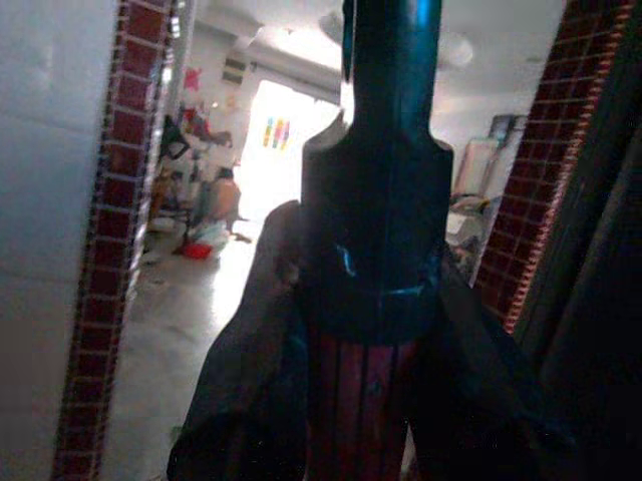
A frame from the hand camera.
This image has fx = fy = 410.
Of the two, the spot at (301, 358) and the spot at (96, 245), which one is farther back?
Out of the spot at (301, 358) and the spot at (96, 245), the one further from the camera is the spot at (96, 245).
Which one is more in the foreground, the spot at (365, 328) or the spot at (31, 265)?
Checking the spot at (365, 328) against the spot at (31, 265), the one with less depth is the spot at (365, 328).
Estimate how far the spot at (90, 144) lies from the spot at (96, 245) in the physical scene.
The distance of the spot at (96, 245) from the spot at (90, 144) is about 6.3 inches.
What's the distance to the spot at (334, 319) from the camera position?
The spot at (334, 319) has a depth from the camera of 2.6 inches.
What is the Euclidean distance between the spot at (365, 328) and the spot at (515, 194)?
The straight-line distance between the spot at (365, 328) and the spot at (515, 194) is 47.3 inches.
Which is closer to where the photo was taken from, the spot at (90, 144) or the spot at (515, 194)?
Between the spot at (90, 144) and the spot at (515, 194), the one that comes first in depth is the spot at (90, 144).
